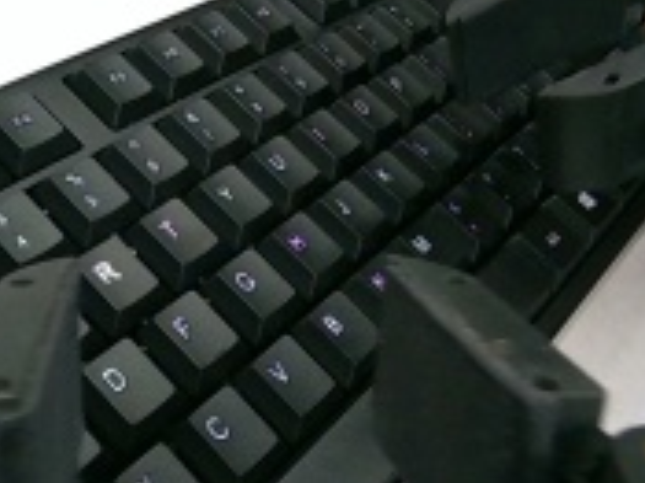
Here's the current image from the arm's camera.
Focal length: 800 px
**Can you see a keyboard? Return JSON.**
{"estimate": true}

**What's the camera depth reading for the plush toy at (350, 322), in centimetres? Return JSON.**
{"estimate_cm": null}

